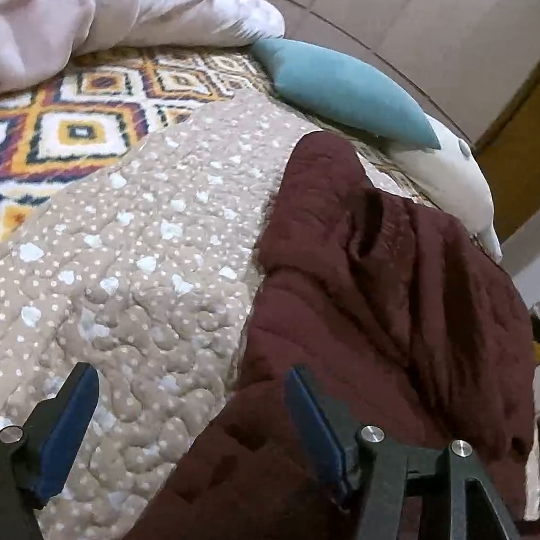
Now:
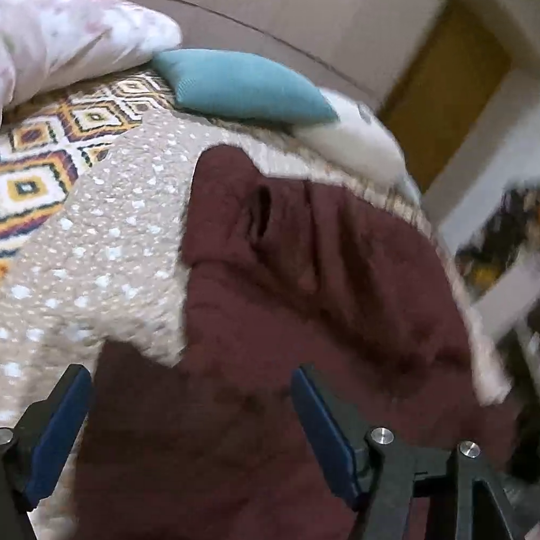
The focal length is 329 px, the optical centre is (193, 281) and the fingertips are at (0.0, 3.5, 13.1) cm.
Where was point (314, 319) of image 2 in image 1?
[397, 372]
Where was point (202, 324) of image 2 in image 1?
[267, 352]
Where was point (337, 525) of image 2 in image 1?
out of view
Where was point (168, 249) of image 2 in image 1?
[242, 242]
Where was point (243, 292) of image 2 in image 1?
[328, 319]
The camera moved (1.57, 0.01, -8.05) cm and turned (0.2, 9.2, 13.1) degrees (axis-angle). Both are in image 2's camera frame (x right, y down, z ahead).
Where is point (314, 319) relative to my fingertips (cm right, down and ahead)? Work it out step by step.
Same point in image 1: (397, 372)
Lens distortion: too large to triangulate
Depth by eye ≈ 32.7 cm
Right of the camera ≈ 12.6 cm
Down from the camera ≈ 4.0 cm
Offset = (right, down, depth) − fingertips = (12.6, 4.0, 32.7) − (0.0, 3.5, 13.1) = (12.6, 0.5, 19.6) cm
Between the fingers? no
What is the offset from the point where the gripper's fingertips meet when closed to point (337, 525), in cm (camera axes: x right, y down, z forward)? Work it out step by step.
Same point in image 1: out of view, so can't triangulate
Depth by eye ≈ 18.2 cm
Right of the camera ≈ 11.0 cm
Down from the camera ≈ 18.7 cm
Offset = (right, down, depth) − fingertips = (11.0, 18.7, 18.2) − (0.0, 3.5, 13.1) = (11.0, 15.2, 5.1) cm
Between the fingers? no
